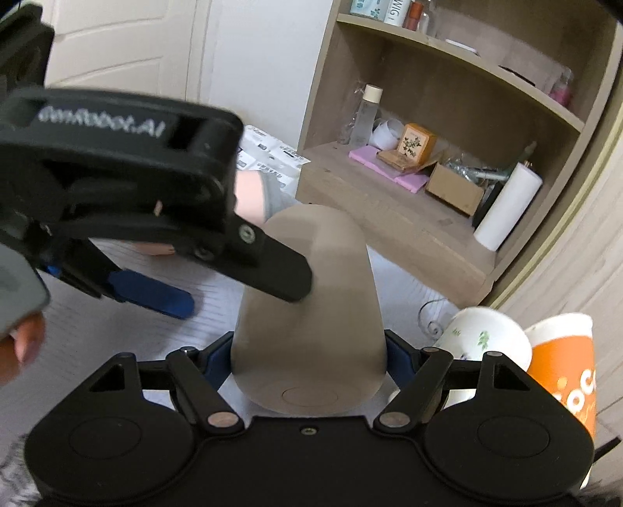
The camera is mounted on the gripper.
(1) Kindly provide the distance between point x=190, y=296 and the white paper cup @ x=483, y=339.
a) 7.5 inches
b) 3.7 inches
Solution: a
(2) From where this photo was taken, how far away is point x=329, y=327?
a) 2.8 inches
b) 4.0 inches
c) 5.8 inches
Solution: b
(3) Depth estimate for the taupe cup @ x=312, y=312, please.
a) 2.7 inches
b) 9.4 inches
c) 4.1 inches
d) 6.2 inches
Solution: c
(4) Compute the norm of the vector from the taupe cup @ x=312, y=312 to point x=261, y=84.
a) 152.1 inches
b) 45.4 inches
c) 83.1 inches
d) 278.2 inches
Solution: b
